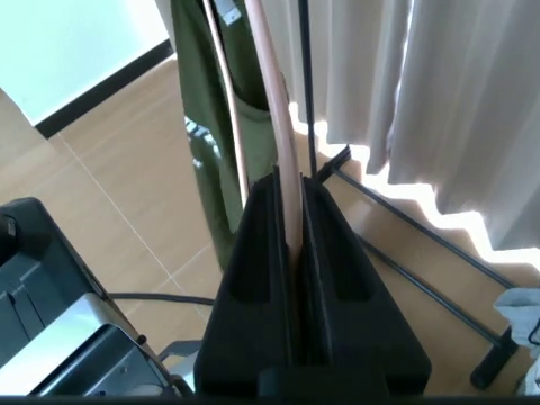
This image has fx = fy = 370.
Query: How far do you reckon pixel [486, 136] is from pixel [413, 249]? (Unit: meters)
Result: 0.420 meters.
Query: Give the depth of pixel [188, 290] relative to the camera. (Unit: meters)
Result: 1.264 meters.
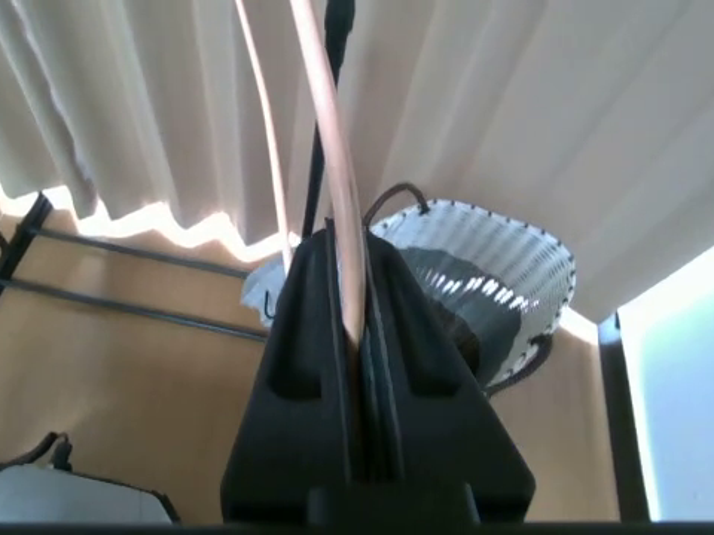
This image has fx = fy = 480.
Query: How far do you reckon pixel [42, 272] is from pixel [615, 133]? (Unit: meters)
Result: 1.293 meters.
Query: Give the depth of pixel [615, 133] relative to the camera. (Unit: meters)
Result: 0.855 meters.
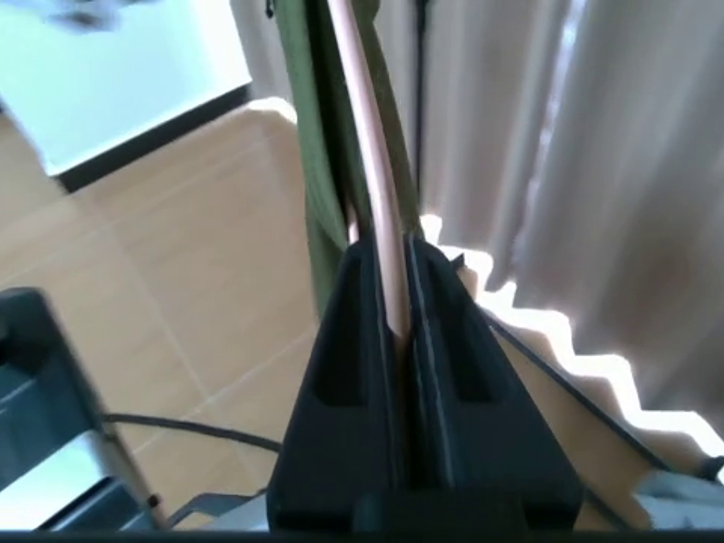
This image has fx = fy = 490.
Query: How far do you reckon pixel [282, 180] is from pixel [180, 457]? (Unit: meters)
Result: 0.981 meters.
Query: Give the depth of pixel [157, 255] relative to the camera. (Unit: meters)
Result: 1.642 meters.
